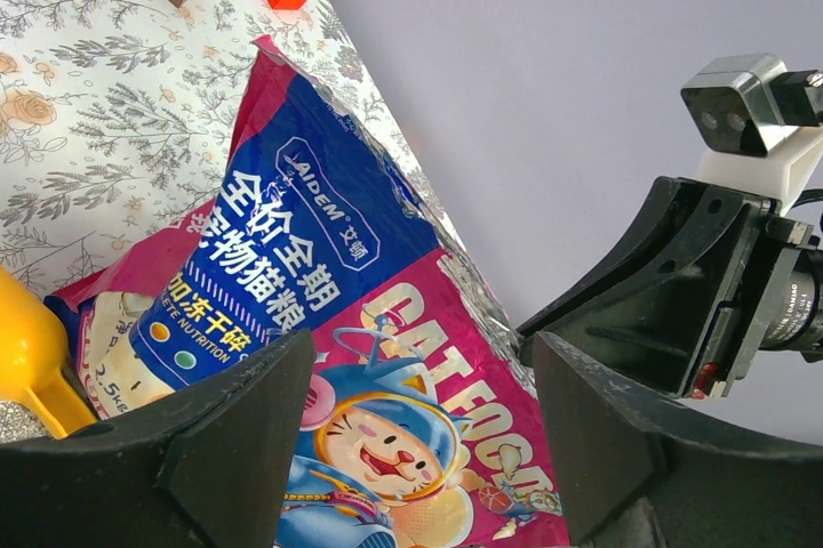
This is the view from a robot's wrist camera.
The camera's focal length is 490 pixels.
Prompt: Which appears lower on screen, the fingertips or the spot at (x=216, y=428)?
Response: the spot at (x=216, y=428)

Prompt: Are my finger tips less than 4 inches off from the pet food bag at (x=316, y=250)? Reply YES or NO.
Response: NO

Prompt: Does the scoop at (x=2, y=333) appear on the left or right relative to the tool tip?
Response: left

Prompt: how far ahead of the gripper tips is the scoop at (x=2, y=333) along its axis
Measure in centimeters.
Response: 8.5 centimeters

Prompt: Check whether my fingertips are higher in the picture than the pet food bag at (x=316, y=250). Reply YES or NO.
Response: NO

